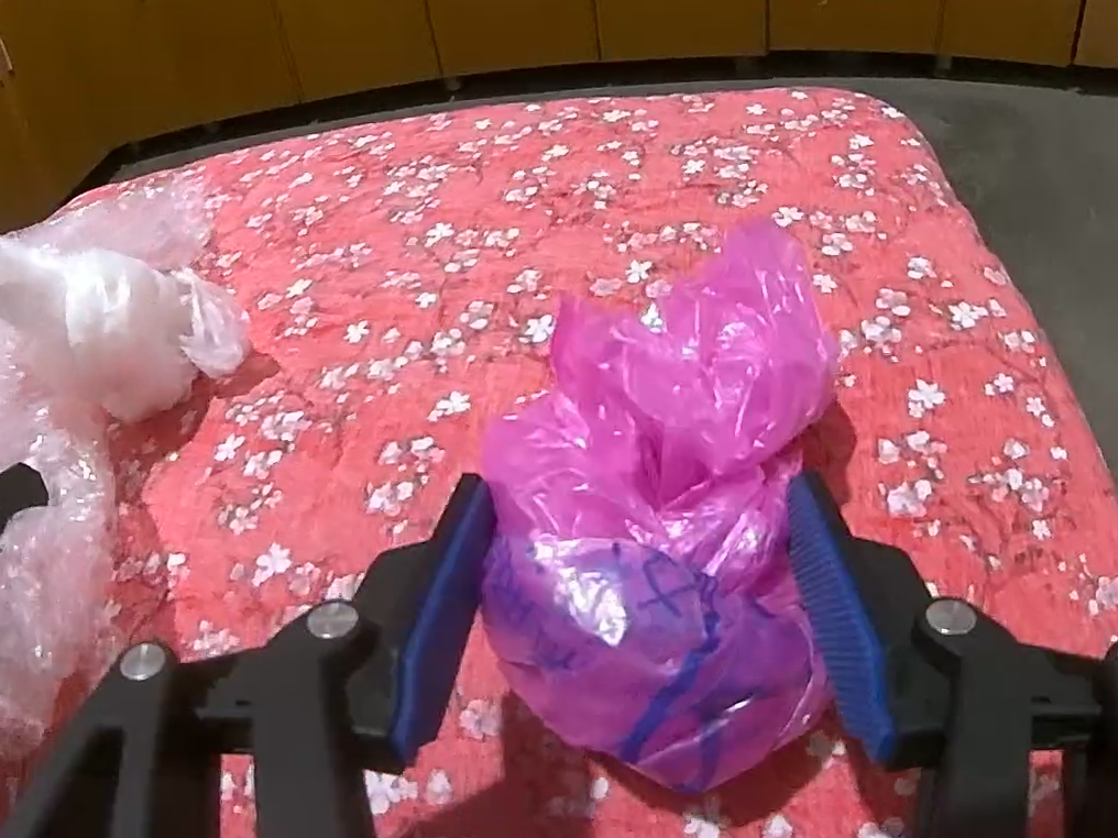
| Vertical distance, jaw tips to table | 1 inch |
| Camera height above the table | 5 inches |
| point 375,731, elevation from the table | 3 inches |
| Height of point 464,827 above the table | 0 inches |
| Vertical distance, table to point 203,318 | 1 inch |
